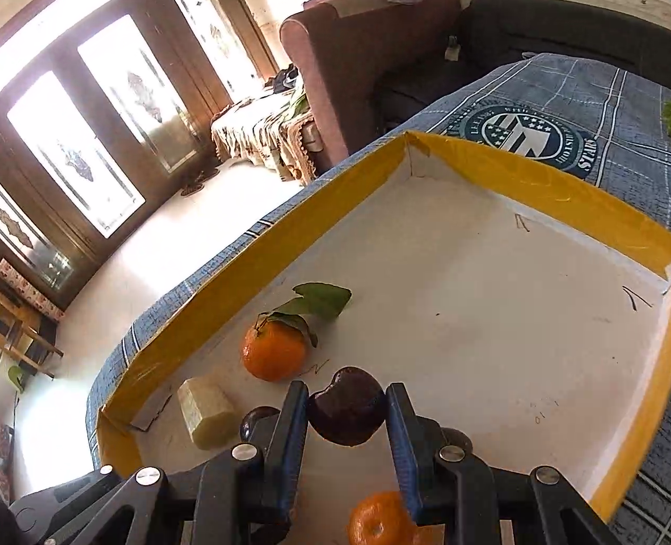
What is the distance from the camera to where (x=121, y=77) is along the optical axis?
6.167 ft

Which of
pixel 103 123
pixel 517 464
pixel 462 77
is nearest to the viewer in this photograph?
pixel 517 464

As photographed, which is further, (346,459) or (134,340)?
(134,340)

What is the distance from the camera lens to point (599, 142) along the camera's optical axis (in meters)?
0.212

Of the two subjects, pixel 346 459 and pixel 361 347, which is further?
pixel 361 347

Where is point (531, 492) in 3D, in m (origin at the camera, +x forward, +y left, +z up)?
(0.054, -0.048, -0.052)

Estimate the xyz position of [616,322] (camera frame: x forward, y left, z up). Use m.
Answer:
(0.126, -0.154, -0.022)

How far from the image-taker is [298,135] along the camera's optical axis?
4.706ft

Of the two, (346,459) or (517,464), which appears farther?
(346,459)

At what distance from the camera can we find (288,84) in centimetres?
197.6

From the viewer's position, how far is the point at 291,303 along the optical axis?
0.184 m

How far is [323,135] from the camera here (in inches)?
53.50

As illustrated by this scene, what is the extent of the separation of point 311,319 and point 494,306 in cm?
10.8

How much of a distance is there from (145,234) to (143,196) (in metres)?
0.424

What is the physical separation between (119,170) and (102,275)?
923 mm

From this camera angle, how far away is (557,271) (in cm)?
16.0

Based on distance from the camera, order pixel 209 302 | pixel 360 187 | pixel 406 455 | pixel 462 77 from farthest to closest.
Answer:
pixel 462 77
pixel 360 187
pixel 209 302
pixel 406 455

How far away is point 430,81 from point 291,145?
0.766m

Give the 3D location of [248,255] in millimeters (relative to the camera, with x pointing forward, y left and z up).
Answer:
(202, 55, 11)

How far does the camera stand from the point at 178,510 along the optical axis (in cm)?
5.7

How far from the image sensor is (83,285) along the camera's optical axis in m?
2.378

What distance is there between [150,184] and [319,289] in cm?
296.2

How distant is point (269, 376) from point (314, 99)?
127.8 cm
